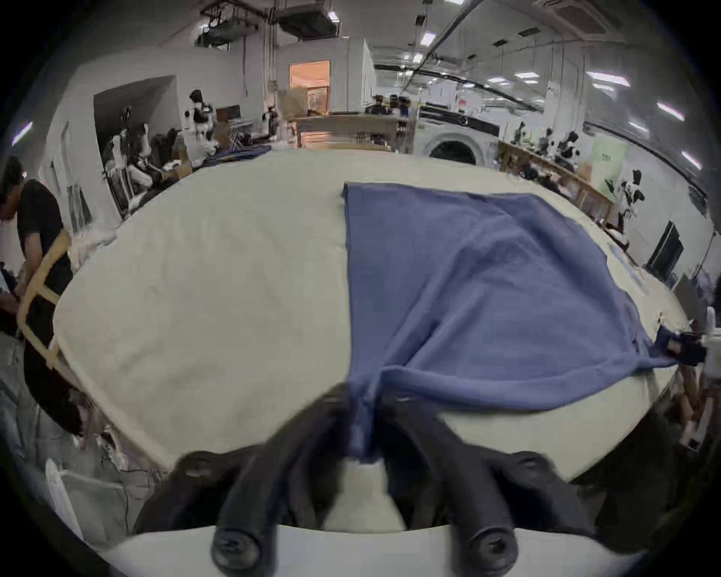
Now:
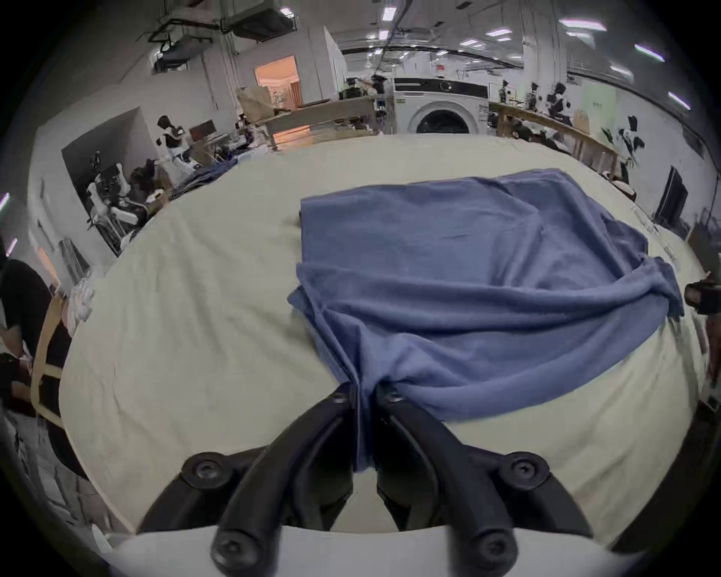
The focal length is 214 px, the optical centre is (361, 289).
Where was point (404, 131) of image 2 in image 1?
[419, 153]
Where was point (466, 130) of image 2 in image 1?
[474, 162]
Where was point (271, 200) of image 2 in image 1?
[315, 179]
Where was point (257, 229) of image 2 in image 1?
[307, 194]
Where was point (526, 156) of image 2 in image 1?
[517, 188]
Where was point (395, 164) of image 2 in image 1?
[410, 175]
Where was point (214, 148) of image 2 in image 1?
[237, 134]
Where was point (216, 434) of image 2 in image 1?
[275, 294]
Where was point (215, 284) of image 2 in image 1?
[276, 218]
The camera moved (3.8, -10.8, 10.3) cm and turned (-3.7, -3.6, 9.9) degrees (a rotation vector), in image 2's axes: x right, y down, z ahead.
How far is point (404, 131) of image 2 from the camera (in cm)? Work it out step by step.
Same point in image 1: (419, 153)
Lens distortion: too large to triangulate
Depth ≈ 101.8 cm
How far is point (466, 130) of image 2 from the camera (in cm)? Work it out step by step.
Same point in image 1: (474, 162)
Lens distortion: too large to triangulate
Depth ≈ 97.3 cm
